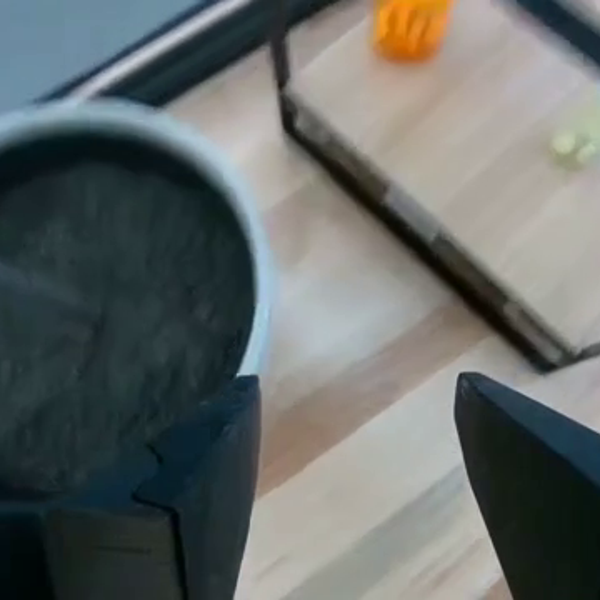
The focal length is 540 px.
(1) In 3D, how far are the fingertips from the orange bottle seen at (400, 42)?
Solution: Around 230 mm.
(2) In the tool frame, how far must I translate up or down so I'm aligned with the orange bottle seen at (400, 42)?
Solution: Up by 88 mm.
